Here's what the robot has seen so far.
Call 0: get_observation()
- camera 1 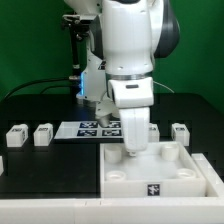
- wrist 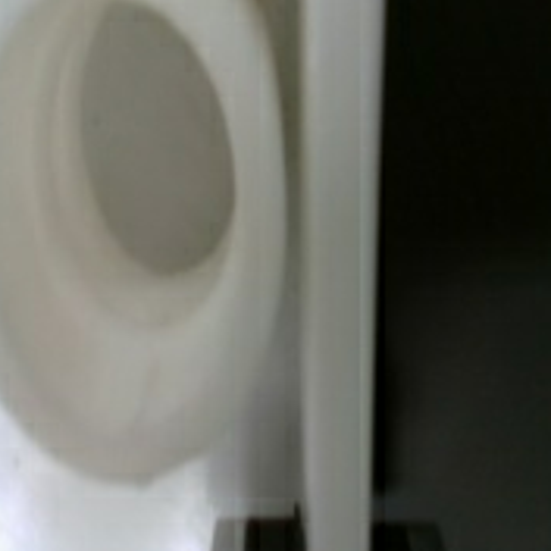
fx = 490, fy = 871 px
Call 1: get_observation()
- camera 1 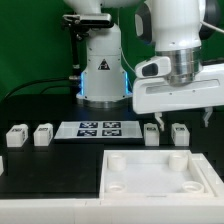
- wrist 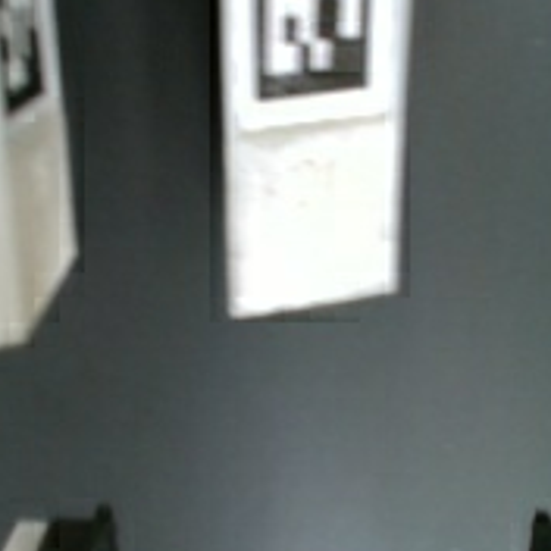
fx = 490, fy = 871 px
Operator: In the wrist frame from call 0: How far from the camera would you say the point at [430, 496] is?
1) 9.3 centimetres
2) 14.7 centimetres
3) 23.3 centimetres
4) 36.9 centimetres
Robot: 1) 9.3 centimetres
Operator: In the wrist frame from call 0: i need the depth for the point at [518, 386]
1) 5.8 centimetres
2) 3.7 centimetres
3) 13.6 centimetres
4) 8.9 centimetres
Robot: 4) 8.9 centimetres
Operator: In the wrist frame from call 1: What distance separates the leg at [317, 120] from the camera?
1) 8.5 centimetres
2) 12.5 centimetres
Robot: 1) 8.5 centimetres
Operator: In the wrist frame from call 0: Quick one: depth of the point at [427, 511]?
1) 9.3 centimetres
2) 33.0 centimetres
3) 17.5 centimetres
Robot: 1) 9.3 centimetres
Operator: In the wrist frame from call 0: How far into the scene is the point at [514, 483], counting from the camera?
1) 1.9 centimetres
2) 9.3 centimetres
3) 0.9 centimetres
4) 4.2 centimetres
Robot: 2) 9.3 centimetres
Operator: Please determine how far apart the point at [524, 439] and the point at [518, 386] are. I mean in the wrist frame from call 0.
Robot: 0.7 centimetres.
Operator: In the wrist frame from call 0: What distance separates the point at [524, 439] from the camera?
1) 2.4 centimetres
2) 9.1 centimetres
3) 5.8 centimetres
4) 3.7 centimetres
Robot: 2) 9.1 centimetres
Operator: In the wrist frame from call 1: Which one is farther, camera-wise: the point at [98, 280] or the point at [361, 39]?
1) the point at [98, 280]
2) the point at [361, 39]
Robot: 1) the point at [98, 280]
